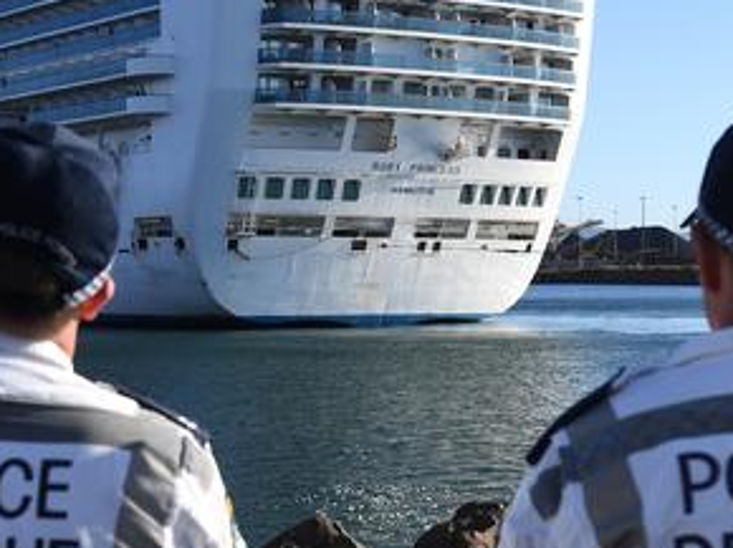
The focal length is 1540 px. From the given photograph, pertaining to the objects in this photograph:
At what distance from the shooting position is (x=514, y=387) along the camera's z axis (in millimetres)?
30997

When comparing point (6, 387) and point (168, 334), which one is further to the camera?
point (168, 334)

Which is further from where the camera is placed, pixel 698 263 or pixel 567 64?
pixel 567 64

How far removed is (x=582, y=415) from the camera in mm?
2322

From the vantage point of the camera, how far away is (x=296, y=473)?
1989 centimetres

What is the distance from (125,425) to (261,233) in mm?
40031

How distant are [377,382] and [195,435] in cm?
2850

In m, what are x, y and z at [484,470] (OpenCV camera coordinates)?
(1.52, 2.57, 20.39)

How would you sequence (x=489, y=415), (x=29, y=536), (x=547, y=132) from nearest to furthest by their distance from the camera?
(x=29, y=536) → (x=489, y=415) → (x=547, y=132)

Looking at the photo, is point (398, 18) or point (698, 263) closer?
point (698, 263)

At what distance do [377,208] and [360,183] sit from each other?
2.95 feet

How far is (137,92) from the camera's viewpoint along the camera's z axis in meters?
43.8

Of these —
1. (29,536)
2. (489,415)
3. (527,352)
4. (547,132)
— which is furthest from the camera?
(547,132)

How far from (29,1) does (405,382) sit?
81.6 ft

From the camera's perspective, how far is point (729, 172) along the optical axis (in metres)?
2.40

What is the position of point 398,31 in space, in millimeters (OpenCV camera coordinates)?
(885, -6937, 44415)

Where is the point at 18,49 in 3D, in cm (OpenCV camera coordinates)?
(-1151, -748, 5039)

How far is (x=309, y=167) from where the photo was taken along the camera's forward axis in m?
42.6

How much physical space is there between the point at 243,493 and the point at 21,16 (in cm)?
3554

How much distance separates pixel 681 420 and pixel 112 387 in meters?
0.90

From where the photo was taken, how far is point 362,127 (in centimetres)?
4409

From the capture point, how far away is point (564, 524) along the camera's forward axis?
225 cm

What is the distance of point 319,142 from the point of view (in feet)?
142
